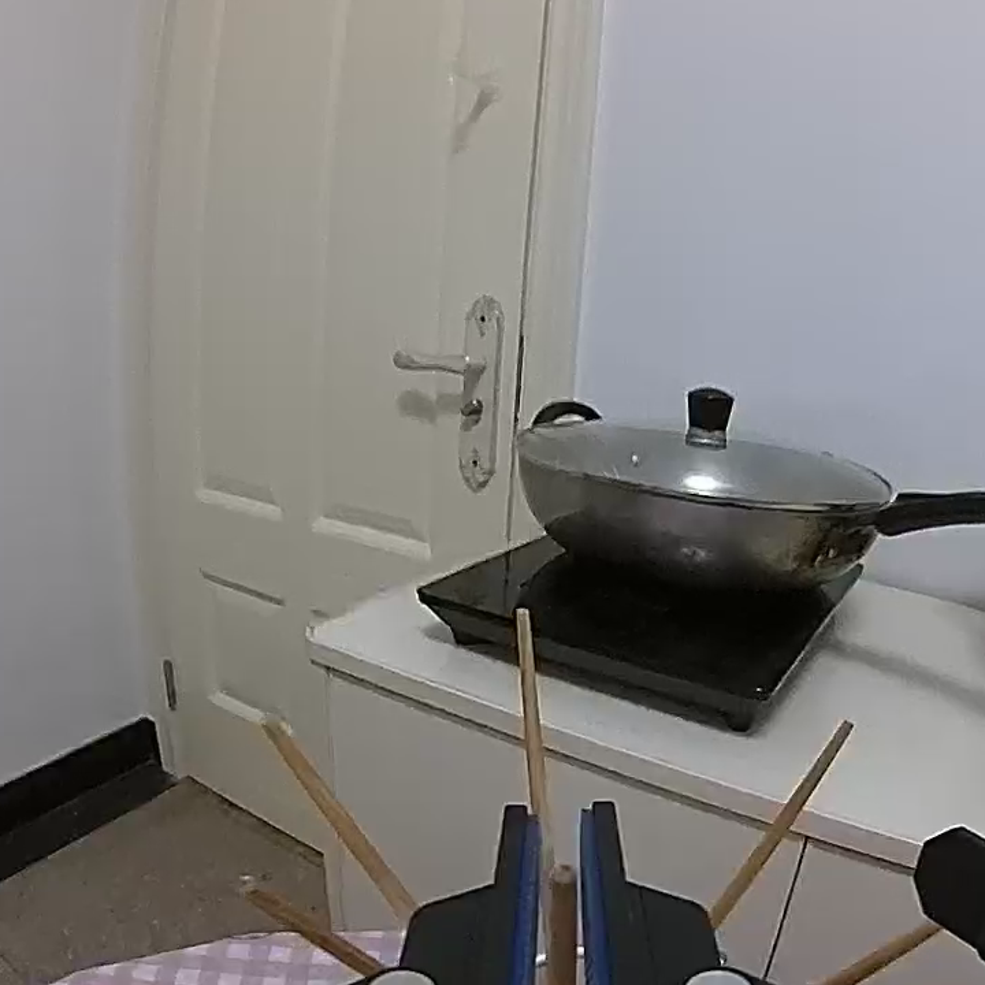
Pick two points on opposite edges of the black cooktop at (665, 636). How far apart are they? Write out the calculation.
Actual size ≈ 27.5 cm
Endpoints: (435, 612), (807, 651)
Size in pixels = √((807 − 435)² + (651 − 612)²) = 374 px
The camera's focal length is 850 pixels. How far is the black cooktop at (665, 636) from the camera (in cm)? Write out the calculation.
Distance from the camera = focal length × actual size ÷ size in pixels = 850 × 27.5 ÷ 374 = 62.5 cm
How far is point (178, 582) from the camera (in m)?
1.546
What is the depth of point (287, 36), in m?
1.064
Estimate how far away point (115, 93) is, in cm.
121.8
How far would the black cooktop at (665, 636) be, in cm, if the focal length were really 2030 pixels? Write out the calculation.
Distance from the camera = focal length × actual size ÷ size in pixels = 2030 × 27.5 ÷ 374 = 149.3 cm
